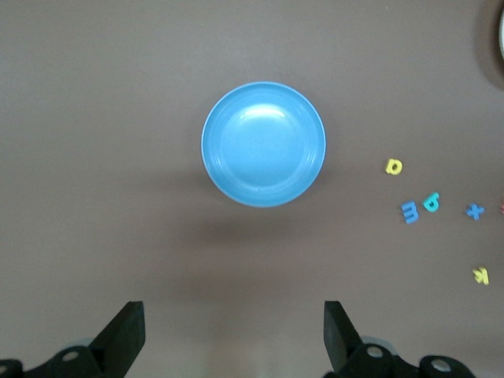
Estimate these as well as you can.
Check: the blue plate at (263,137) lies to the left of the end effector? no
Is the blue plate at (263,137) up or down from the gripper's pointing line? up
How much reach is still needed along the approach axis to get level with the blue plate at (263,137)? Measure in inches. 13.6
